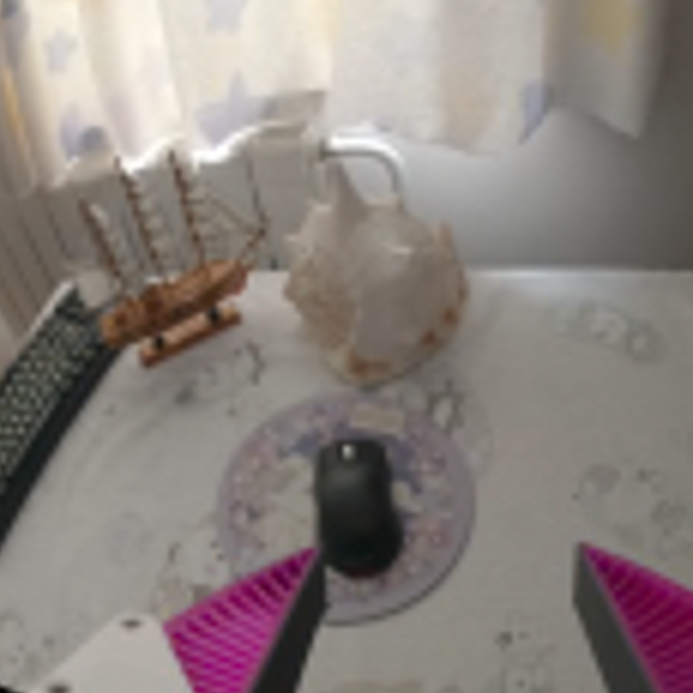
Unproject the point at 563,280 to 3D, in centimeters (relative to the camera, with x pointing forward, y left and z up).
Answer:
(60.2, -26.2, 8.3)

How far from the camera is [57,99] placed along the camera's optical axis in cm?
73.4

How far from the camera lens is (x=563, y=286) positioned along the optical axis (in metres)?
0.59

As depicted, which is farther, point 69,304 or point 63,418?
point 69,304

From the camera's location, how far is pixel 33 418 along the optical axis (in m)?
0.51

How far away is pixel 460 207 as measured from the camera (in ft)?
2.73

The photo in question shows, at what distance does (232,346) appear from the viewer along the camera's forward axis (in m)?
0.59

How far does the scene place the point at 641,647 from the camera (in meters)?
0.08

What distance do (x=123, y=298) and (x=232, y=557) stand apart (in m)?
0.29

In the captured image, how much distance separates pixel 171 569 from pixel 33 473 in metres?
0.21

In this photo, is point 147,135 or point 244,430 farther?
point 147,135

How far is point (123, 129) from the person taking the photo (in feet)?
2.37

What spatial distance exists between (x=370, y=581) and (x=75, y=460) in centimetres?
33.8

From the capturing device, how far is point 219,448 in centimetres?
49.5

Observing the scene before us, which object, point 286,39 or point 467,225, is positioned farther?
point 467,225

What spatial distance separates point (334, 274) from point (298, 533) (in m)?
0.24

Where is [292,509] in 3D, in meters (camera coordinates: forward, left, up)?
(0.442, 0.051, -0.139)

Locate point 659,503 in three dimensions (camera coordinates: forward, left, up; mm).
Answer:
(387, -268, -139)

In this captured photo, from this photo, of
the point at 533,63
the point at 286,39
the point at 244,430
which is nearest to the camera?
the point at 244,430

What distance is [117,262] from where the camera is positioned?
0.49 metres

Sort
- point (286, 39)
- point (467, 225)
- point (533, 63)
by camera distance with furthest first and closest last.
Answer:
point (467, 225), point (286, 39), point (533, 63)

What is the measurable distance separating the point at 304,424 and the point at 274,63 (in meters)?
0.54

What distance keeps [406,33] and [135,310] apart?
45.5 cm
